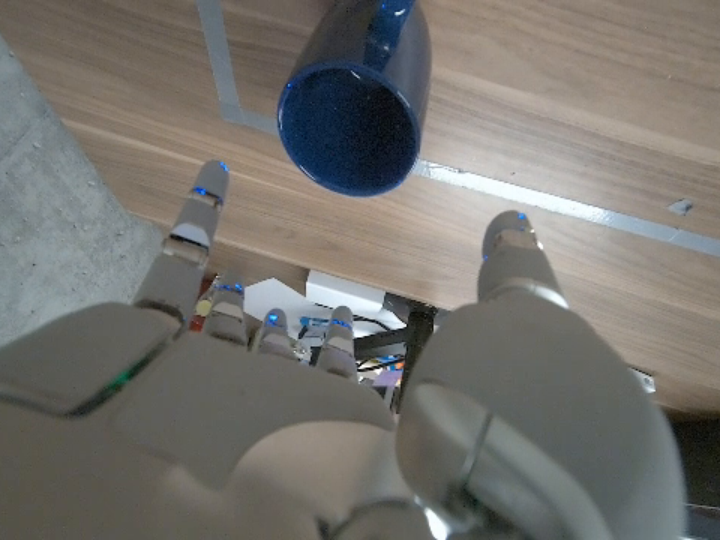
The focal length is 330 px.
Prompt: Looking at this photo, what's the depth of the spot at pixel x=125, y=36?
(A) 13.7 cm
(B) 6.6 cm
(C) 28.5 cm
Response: (C) 28.5 cm

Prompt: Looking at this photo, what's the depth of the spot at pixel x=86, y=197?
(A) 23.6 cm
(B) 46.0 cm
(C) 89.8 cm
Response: (B) 46.0 cm

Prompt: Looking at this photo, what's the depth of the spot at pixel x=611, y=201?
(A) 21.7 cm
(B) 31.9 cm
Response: (B) 31.9 cm

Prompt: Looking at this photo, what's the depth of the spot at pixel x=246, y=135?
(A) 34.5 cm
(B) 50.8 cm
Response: (A) 34.5 cm

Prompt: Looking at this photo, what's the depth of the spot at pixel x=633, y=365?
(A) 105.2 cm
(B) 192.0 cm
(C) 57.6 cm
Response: (C) 57.6 cm

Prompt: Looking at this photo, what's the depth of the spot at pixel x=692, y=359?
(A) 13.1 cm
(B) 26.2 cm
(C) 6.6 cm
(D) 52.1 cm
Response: (D) 52.1 cm

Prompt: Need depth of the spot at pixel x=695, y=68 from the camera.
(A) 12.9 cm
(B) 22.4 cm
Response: (B) 22.4 cm

